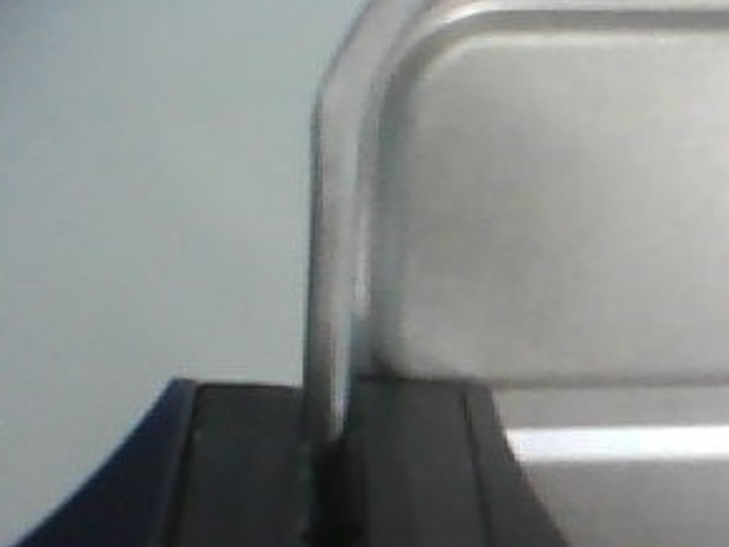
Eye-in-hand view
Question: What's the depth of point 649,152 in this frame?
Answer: 0.135 meters

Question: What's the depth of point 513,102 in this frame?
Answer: 0.130 meters

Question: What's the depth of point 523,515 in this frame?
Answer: 0.095 meters

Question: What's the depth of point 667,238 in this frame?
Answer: 0.138 meters

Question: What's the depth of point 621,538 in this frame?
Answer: 0.144 meters

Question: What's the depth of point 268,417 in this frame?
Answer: 0.107 meters

